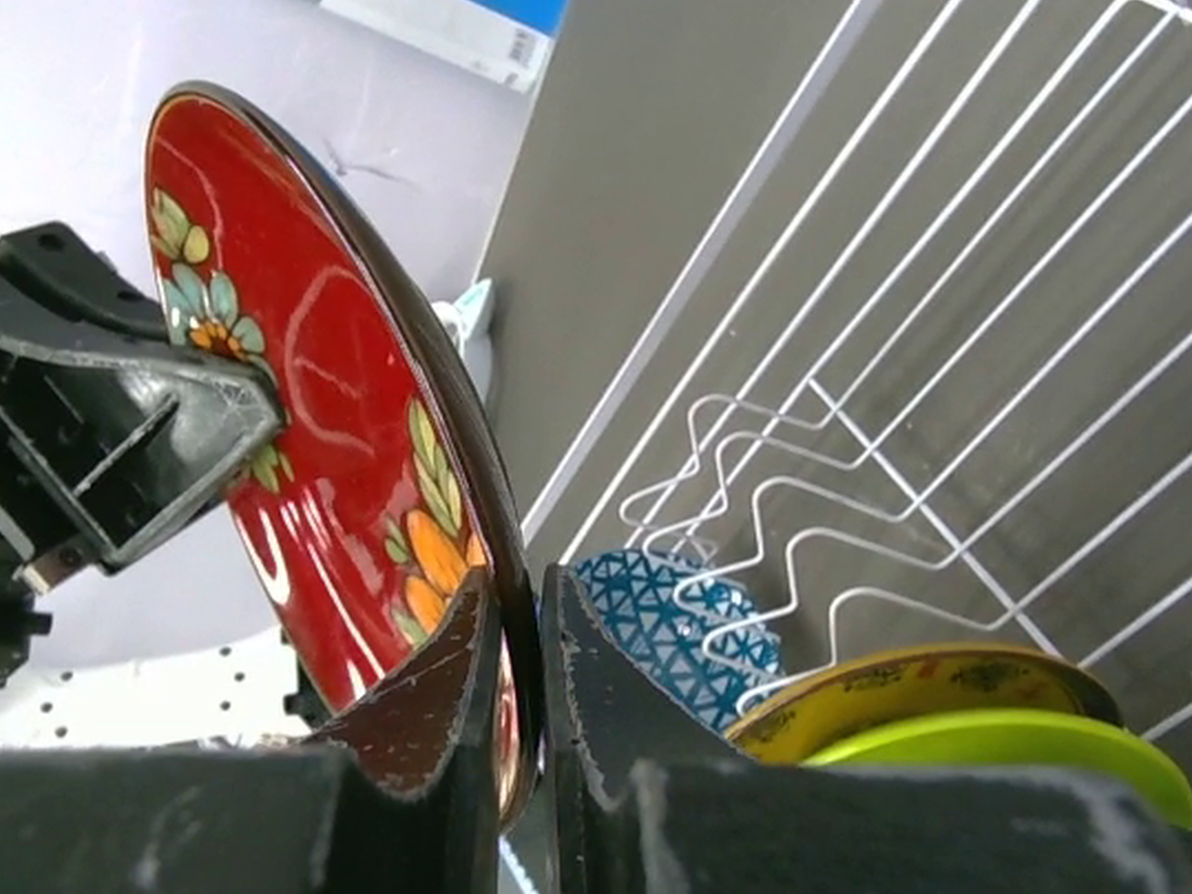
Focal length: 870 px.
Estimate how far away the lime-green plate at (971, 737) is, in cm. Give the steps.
True size ≈ 9.7 cm
Opposite edges: (871, 728), (1185, 781)
Size in the image = √((1185 - 871)² + (781 - 728)²) = 318 px
Depth = focal length × true size / size in the image = 870 × 9.7 / 318 = 26.5 cm
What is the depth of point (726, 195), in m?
0.512
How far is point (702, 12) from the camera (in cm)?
55.3
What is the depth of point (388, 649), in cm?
21.4
